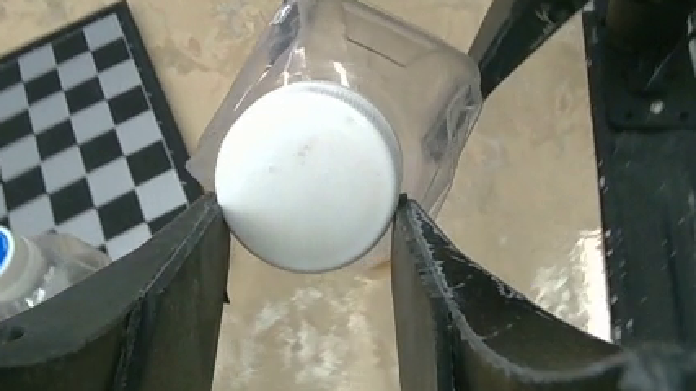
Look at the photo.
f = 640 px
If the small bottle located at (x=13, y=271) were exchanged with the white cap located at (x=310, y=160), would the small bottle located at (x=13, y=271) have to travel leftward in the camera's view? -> No.
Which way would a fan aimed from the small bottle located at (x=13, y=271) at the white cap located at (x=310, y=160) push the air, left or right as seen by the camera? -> Right.
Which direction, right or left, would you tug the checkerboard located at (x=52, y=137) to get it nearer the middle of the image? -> Right.
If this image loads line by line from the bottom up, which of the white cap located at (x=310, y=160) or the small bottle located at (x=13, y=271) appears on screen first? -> The small bottle.
